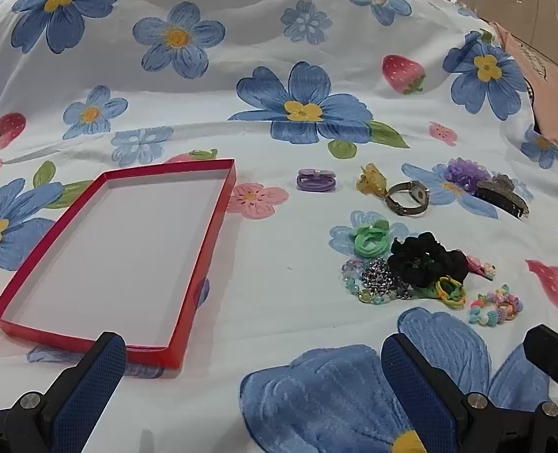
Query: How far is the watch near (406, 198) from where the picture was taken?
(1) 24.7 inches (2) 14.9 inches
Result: 2
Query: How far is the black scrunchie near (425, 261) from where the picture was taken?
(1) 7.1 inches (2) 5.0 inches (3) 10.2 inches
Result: 3
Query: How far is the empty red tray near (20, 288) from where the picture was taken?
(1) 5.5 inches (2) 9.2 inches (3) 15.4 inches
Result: 2
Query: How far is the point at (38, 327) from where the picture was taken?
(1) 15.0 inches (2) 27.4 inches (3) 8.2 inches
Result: 3
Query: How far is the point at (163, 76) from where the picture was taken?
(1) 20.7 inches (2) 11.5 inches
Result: 1
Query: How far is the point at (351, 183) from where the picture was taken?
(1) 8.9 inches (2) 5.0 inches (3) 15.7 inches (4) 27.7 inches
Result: 3
